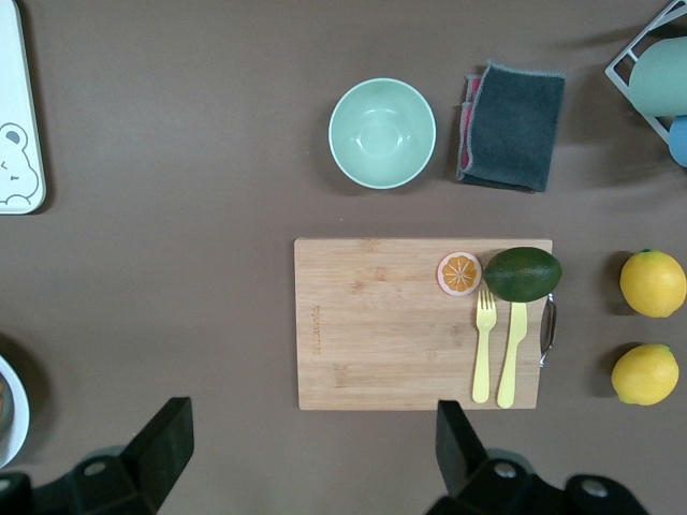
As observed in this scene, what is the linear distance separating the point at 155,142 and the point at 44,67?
6.15 inches

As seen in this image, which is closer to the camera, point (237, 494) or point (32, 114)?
point (32, 114)

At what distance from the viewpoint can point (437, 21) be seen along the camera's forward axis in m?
0.491

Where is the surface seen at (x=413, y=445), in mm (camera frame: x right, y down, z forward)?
(97, 269, 595)

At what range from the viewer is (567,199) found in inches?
20.84

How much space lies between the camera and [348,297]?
541mm

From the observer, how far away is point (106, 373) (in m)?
0.577

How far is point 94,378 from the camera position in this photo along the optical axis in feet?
1.899

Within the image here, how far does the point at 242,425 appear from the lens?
1.938 feet

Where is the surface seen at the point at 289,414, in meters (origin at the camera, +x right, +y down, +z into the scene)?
(-0.081, 0.220, 0.587)

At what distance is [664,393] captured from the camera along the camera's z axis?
1.688ft

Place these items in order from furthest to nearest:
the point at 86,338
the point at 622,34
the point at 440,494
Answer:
the point at 440,494, the point at 86,338, the point at 622,34

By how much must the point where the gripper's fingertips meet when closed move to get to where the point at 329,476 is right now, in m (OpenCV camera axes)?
(-0.014, 0.260, 0.442)

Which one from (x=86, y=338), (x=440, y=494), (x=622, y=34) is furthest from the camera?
(x=440, y=494)

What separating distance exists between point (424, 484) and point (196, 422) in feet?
1.126

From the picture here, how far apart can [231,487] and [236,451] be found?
6.2 cm

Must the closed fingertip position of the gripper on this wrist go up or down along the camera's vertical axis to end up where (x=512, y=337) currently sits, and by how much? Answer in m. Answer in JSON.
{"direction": "down", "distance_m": 0.044}

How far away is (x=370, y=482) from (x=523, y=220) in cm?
43.0

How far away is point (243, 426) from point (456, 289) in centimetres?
35.7

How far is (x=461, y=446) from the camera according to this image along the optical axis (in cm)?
11.7

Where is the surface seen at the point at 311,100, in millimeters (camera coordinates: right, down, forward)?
(-42, -195, 509)

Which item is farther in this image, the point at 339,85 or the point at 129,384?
the point at 129,384

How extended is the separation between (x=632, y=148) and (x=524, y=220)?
0.159 m

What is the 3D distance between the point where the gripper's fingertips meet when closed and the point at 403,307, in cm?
38.9

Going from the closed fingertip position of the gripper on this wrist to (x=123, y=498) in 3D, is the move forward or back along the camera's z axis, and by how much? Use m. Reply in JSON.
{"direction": "back", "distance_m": 0.069}

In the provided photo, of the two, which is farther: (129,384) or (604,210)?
(129,384)

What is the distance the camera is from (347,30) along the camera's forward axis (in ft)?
1.620
